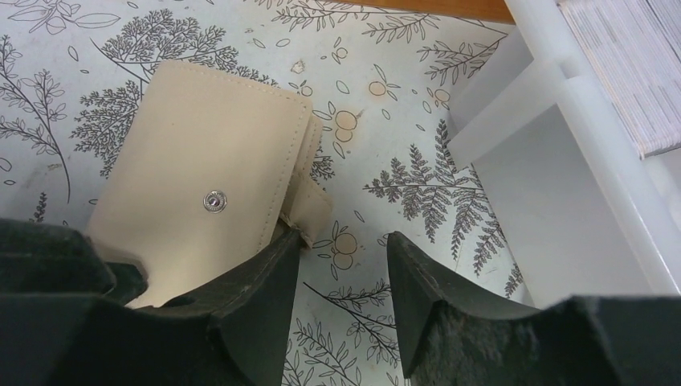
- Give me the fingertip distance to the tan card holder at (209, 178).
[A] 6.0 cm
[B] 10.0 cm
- [A] 6.0 cm
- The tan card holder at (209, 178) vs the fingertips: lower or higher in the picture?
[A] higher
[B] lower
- [A] higher
